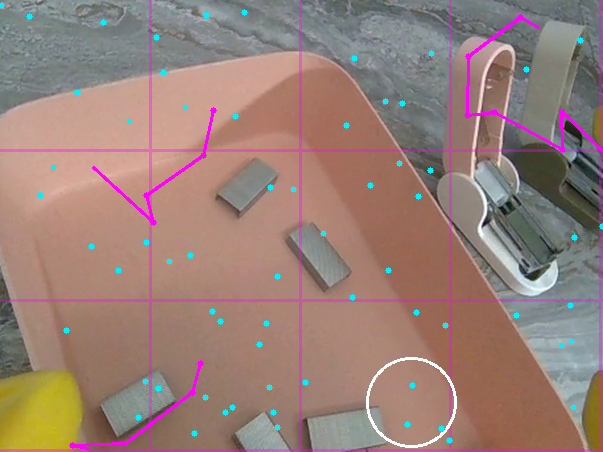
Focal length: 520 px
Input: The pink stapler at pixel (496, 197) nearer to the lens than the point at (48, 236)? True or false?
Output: false
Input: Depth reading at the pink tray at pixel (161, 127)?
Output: roughly 195 mm
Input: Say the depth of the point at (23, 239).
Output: roughly 170 mm
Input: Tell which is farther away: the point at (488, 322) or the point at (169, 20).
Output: the point at (169, 20)
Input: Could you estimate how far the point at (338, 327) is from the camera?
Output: roughly 197 mm
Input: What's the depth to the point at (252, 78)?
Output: roughly 198 mm
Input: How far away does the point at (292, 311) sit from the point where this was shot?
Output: roughly 195 mm
